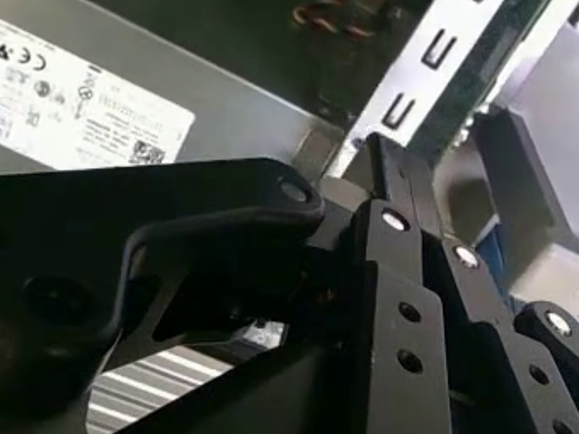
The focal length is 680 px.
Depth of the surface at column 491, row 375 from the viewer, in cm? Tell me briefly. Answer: Maybe 9 cm.
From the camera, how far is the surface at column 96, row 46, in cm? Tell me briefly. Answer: 21 cm.
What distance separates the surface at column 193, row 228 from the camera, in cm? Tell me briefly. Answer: That's 9 cm.
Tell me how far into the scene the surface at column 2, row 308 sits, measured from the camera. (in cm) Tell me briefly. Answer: Around 7 cm.
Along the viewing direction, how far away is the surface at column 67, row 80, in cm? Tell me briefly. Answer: Approximately 22 cm.
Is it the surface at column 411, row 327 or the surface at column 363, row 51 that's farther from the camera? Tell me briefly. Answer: Probably the surface at column 363, row 51.
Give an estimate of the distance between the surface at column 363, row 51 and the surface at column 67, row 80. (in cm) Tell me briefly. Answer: It comes to 11 cm.
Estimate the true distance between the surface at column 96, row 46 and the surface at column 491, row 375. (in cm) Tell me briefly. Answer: Just about 16 cm.
